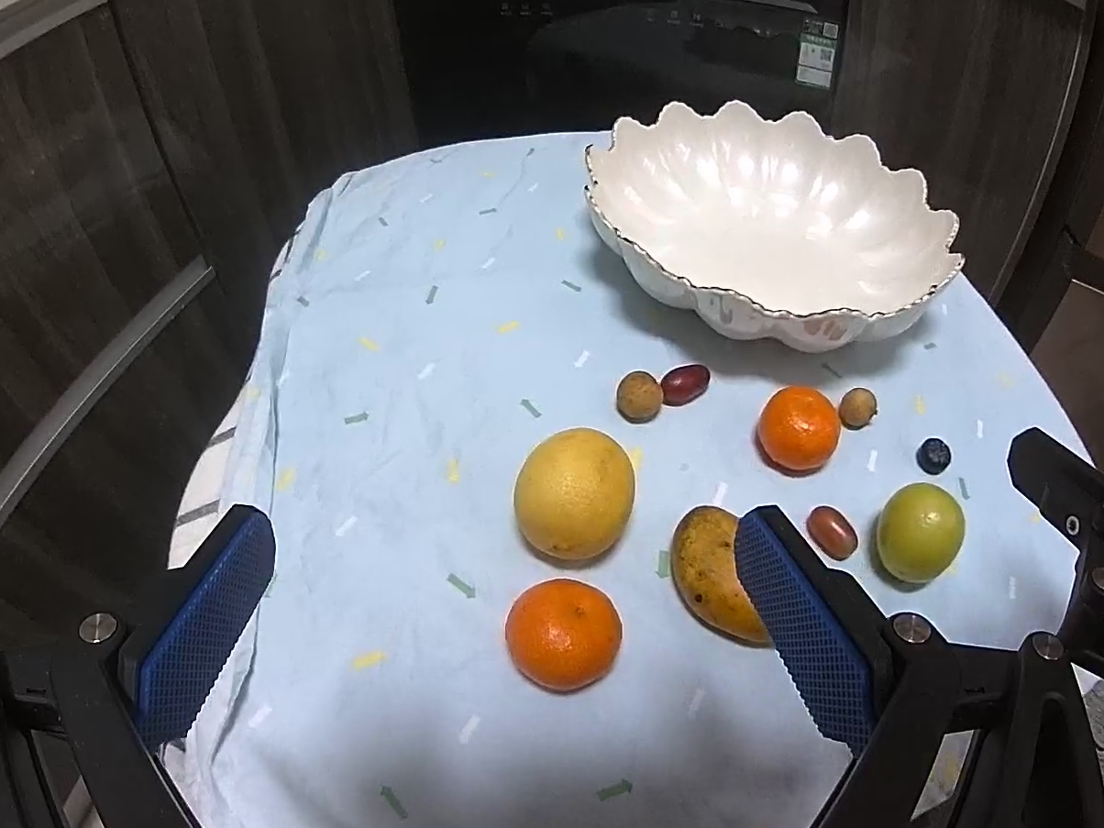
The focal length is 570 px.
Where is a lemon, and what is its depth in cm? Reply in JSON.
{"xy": [574, 485], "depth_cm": 22.6}
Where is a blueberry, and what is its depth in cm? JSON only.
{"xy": [935, 456], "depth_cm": 24.8}
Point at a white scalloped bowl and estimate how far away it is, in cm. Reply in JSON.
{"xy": [773, 228], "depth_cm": 41.6}
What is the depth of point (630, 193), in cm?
41.4
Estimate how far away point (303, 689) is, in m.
0.21
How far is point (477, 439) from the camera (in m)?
0.31
